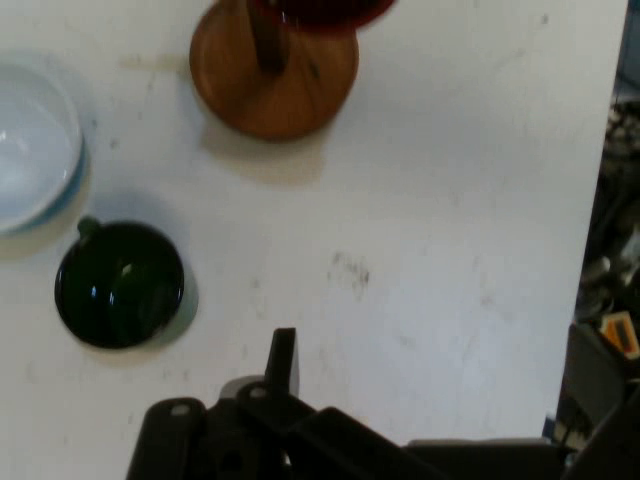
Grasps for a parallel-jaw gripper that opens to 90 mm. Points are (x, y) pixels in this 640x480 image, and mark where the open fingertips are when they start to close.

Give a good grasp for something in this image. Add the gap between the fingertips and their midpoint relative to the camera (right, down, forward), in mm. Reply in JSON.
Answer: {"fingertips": [[129, 293], [166, 222]], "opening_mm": 62, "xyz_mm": [-135, 14, 476]}

